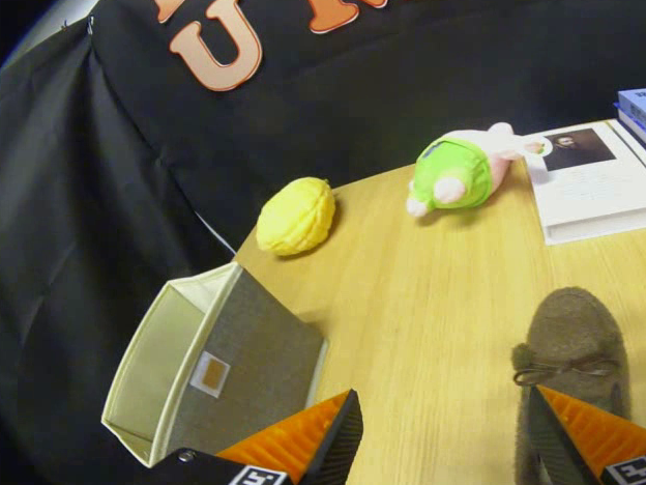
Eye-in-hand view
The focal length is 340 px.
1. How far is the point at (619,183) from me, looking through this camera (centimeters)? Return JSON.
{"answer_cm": 28.5}
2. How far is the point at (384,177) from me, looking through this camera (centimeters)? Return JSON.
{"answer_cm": 72.4}
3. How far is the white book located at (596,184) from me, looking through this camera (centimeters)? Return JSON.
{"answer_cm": 30.8}
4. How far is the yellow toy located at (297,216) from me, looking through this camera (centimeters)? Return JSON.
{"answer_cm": 59.8}
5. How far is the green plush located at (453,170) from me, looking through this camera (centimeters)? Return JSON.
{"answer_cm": 39.3}
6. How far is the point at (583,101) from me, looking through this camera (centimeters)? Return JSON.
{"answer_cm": 48.0}
